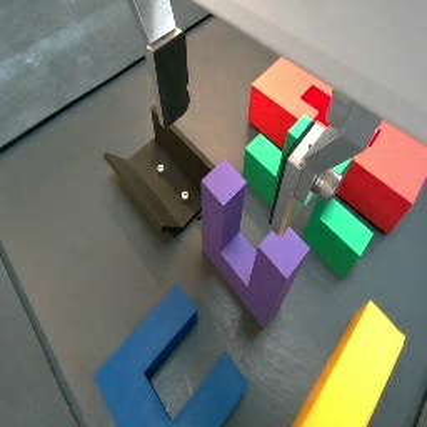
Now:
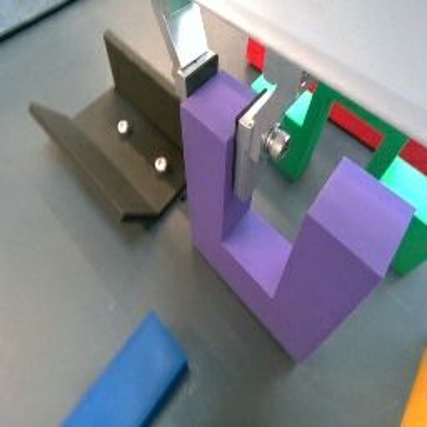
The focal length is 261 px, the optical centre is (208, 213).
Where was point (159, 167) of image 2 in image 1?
[184, 197]
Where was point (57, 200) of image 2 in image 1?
[118, 214]
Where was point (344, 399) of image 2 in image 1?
[291, 349]
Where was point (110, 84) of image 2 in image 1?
[152, 136]
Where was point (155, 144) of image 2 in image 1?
[182, 181]
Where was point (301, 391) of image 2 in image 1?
[265, 341]
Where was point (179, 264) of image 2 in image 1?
[194, 260]
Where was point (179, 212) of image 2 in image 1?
[195, 227]
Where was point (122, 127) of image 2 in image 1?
[160, 168]
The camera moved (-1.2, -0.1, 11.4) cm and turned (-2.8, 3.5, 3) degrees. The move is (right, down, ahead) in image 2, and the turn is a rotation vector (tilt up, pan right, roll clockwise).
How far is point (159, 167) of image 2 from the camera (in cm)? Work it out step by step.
In image 1: (184, 197)
Lens distortion: small, but non-square pixels can throw off triangulation
Depth ≈ 21.9 cm
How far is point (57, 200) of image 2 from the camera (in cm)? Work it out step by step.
In image 1: (118, 214)
Lens distortion: small
With the camera's turn undone = (118, 214) rotated by (2.8, -3.5, -3) degrees = (100, 206)
Parallax in x = 100 − 57 = 43 px
Pixels from centre = 100 − 208 = -108 px
Depth = (focal length × move right − pixels from centre × move ahead) ÷ parallax = (261 × (-1.2) − (-108) × 11.4) ÷ 43 = (-313.2 − (-1231.2)) ÷ 43 = 918 ÷ 43 = 21.3 cm
